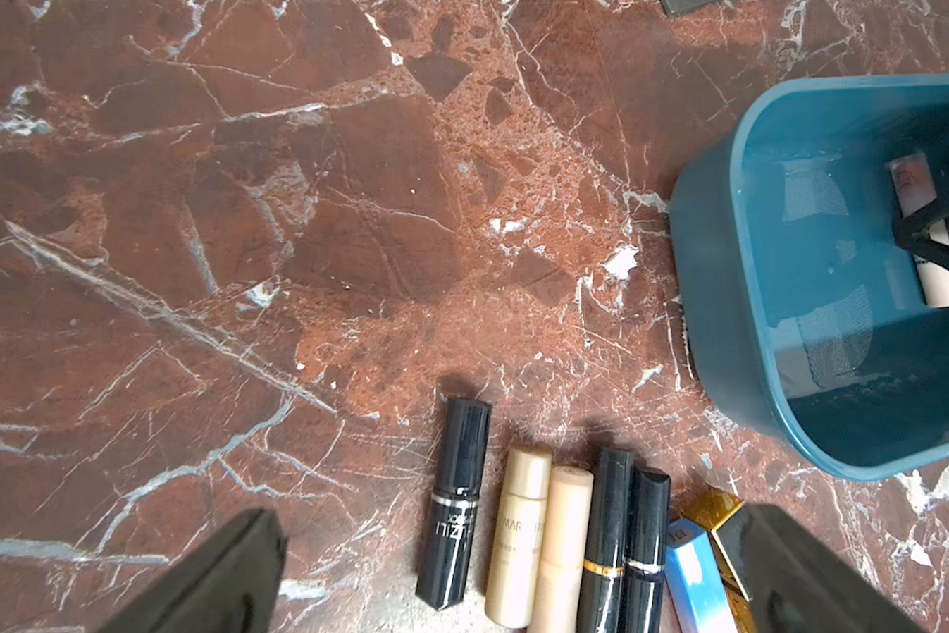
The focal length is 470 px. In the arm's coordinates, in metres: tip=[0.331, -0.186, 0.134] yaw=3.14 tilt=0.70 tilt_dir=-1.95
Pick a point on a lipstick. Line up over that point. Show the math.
Lipstick: pixel (442, 577)
Spot straight below the gripper: (426, 432)
Offset right in the image ≈ 0.006 m
Offset up in the image ≈ -0.050 m
Image right, in the arm's axes = (cos(yaw), sin(yaw)) = (cos(3.14), sin(3.14)) = (-1.000, 0.002)
Image up, in the arm's axes = (-sin(yaw), cos(yaw)) = (-0.002, -1.000)
Move = offset right × image right + offset up × image up = 0.006 × (-1.000, 0.002) + (-0.050) × (-0.002, -1.000) = (-0.006, 0.050) m
Target = tip + move = (0.331, -0.186) + (-0.006, 0.050) = (0.325, -0.136) m
Distance to move = √((-0.006)² + 0.050²) = 0.050 m
Lined up before moving (within 0.02 m)? 0.050 ≥ 0.02, so no
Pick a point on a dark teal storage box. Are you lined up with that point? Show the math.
Dark teal storage box: pixel (884, 380)
Spot straight below the gripper: (426, 432)
Offset right in the image ≈ 0.271 m
Offset up in the image ≈ 0.015 m
Image right, in the arm's axes = (cos(yaw), sin(yaw)) = (cos(3.14), sin(3.14)) = (-1.000, 0.002)
Image up, in the arm's axes = (-sin(yaw), cos(yaw)) = (-0.002, -1.000)
Move = offset right × image right + offset up × image up = 0.271 × (-1.000, 0.002) + 0.015 × (-0.002, -1.000) = (-0.271, -0.014) m
Target = tip + move = (0.331, -0.186) + (-0.271, -0.014) = (0.060, -0.200) m
Distance to move = √((-0.271)² + (-0.014)²) = 0.271 m
Lined up (within 0.02 m)? 0.271 ≥ 0.02, so no
